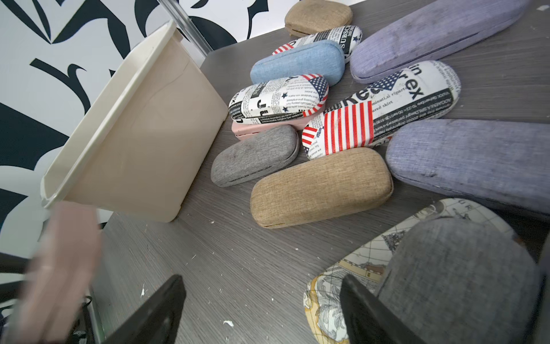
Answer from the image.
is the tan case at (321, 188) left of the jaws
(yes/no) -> no
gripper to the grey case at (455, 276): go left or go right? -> right
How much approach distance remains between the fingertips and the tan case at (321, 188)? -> 10.8 cm
